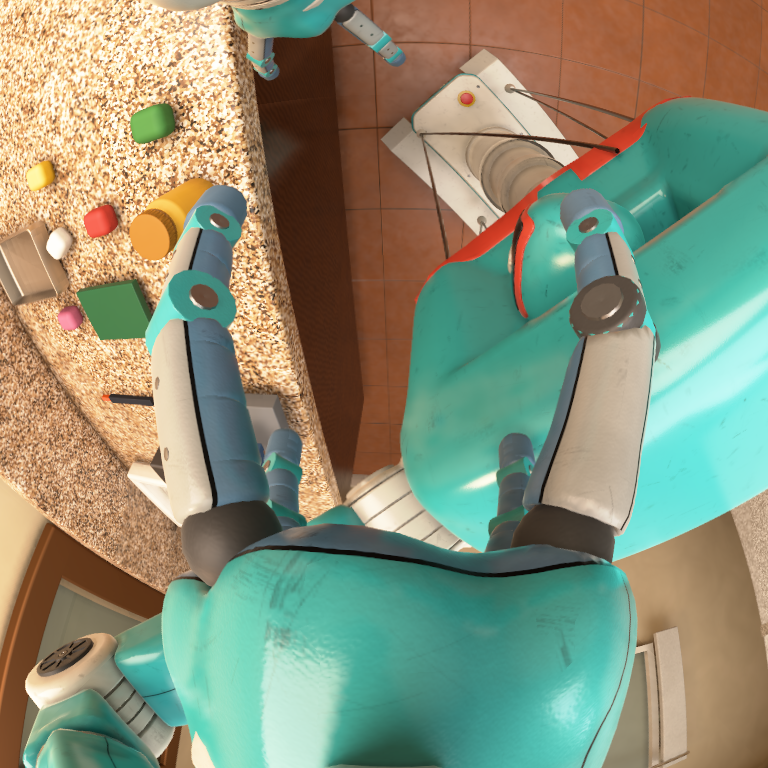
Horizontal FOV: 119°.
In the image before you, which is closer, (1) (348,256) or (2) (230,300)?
(2) (230,300)

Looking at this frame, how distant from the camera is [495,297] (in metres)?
0.30

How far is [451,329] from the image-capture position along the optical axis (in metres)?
0.28

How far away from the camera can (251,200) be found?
0.36 meters

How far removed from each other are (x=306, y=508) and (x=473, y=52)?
1.43 metres

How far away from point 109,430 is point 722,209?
43.26 inches

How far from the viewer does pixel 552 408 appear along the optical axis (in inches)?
6.54

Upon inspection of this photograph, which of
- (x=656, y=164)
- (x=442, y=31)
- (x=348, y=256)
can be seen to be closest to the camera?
(x=656, y=164)

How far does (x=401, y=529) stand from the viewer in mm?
280

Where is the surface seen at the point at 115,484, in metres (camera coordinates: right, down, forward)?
(-0.757, 0.283, 0.819)

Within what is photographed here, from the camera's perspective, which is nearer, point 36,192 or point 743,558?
point 36,192

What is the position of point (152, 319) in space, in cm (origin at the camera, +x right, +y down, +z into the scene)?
(-4.4, -1.2, 6.0)

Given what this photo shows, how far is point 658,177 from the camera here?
0.22 meters

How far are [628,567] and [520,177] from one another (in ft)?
8.10

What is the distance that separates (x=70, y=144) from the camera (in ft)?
0.93

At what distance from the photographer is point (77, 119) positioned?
26.2 centimetres

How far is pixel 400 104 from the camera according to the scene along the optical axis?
943 millimetres

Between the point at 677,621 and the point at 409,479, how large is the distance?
270.9 centimetres

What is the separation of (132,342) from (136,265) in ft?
0.54

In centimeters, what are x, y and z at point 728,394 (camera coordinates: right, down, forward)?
(16.1, 0.5, 11.9)

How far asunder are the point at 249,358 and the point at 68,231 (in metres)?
0.37

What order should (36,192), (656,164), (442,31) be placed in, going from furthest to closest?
(442,31), (36,192), (656,164)

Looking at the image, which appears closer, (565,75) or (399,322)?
(565,75)
